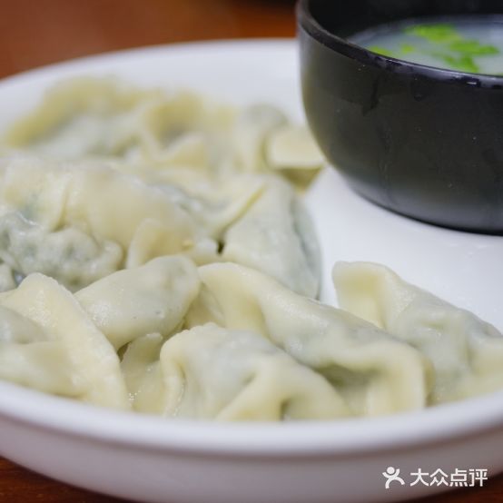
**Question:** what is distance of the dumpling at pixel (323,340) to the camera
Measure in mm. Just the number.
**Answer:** 330

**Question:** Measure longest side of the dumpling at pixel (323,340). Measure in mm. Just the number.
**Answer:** 70

